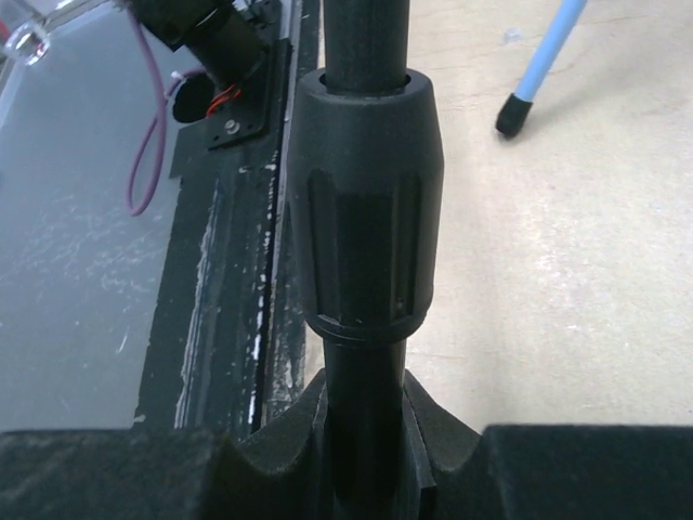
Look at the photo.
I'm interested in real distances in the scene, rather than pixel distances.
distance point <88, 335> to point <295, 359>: 22.6 cm.
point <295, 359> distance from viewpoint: 34.3 cm.
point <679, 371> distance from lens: 23.0 cm.
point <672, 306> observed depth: 24.3 cm.
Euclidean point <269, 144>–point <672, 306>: 34.7 cm.
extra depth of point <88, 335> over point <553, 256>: 16.1 cm.
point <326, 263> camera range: 7.2 cm.
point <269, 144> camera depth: 44.5 cm.
